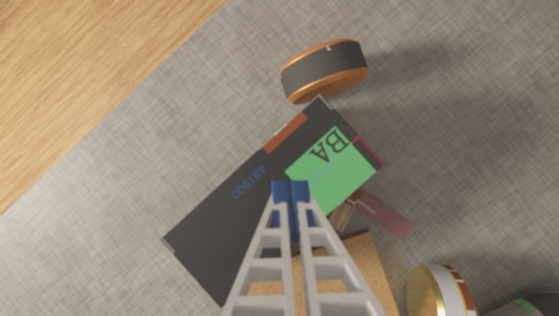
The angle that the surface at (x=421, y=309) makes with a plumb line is 0 deg.
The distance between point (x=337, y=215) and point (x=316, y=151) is 0.12 m.
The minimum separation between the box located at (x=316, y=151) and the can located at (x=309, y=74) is 0.01 m.
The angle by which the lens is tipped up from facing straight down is 4 deg.
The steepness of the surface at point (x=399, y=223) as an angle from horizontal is 0 deg.
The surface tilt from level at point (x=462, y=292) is 48 deg.
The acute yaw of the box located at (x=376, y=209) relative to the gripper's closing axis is 36 deg.
